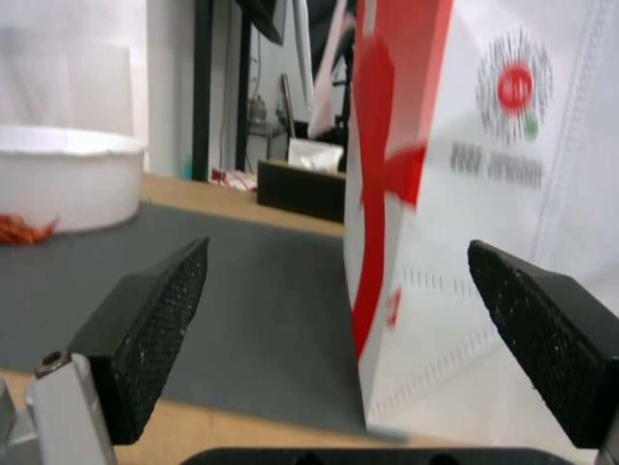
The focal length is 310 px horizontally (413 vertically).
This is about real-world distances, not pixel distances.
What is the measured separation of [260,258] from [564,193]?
14.24 inches

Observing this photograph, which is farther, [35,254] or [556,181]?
[35,254]

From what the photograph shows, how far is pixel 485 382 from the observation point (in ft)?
0.62

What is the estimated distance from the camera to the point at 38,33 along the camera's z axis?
2.518ft

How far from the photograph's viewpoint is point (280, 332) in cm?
31.1

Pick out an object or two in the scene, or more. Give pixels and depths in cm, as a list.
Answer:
- bag [491, 213]: 17.1 cm

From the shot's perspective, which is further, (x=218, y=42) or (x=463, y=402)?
(x=218, y=42)

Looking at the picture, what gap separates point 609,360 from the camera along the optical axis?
67 millimetres

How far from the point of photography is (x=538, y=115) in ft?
0.52

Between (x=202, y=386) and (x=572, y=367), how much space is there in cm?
22.5

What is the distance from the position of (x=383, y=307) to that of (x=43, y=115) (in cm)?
100.7

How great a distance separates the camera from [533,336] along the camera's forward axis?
88 mm

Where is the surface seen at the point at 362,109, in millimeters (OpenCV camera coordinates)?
(47, -82, 270)

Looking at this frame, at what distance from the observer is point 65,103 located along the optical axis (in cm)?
80.4

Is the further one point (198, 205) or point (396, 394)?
point (198, 205)

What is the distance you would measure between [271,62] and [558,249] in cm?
253.1

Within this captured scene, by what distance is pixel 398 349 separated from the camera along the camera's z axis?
0.624ft

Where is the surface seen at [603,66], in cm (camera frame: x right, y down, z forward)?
(14.7, -6.3, 15.2)
